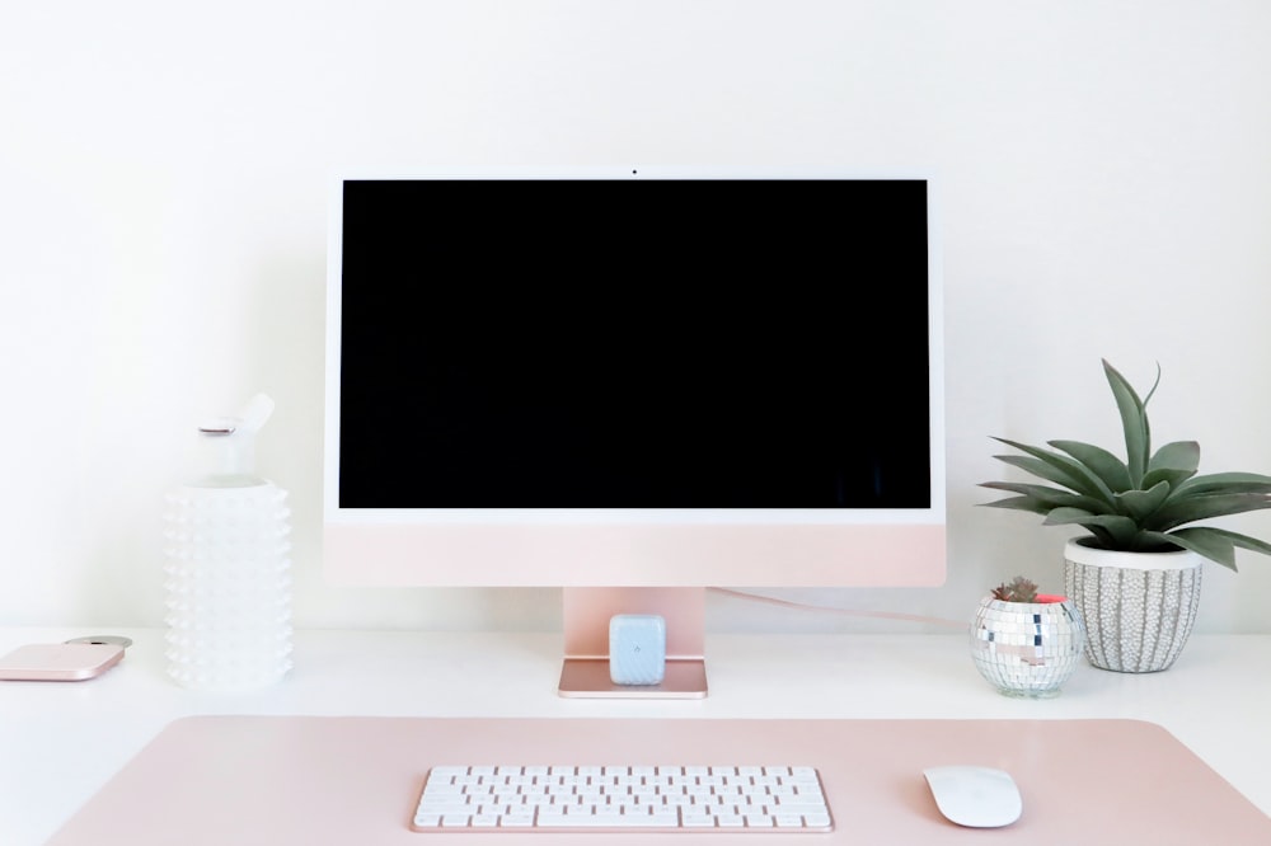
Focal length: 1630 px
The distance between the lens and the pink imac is 4 feet.
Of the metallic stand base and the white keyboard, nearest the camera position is the white keyboard.
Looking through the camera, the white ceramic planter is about 5 feet away.
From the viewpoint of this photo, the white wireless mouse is 4 feet away.
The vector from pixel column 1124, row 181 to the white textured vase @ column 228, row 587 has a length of 3 feet.
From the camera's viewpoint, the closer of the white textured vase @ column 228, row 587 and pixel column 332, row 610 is the white textured vase @ column 228, row 587.
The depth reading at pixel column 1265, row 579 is 5 feet.
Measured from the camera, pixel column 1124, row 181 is 5 feet away.
